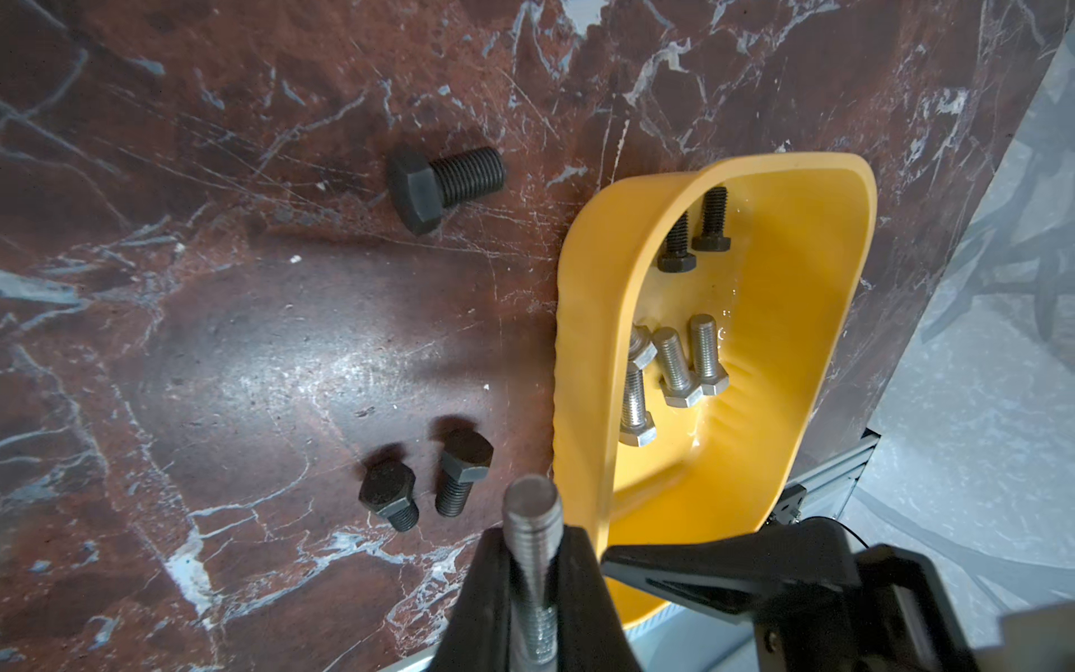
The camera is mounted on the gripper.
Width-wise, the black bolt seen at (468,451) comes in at 0.02 metres.
